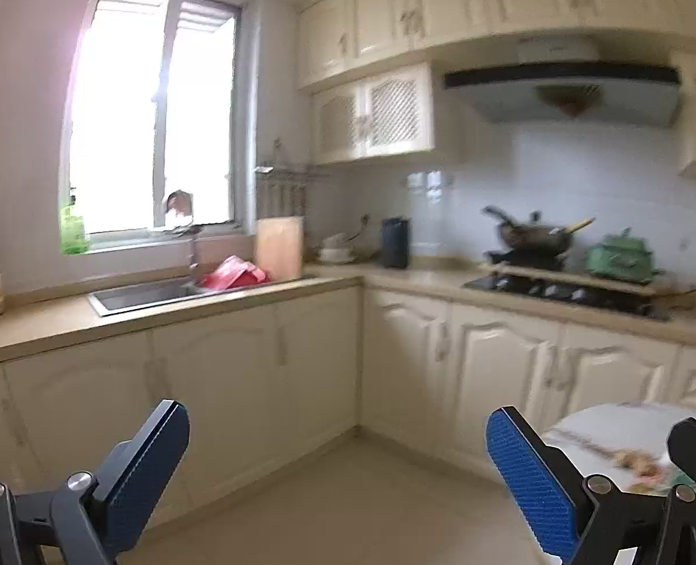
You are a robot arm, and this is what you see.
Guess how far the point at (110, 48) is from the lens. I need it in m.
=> 1.10 meters from the camera.
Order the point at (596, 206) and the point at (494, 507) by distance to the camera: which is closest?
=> Looks like the point at (494, 507).
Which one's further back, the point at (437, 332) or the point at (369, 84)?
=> The point at (369, 84), I'd say.
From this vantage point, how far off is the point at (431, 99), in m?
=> I'd say 1.28 meters.
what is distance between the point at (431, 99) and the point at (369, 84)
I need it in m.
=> Close to 0.36 meters.
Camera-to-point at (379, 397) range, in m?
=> It's 1.37 meters away.
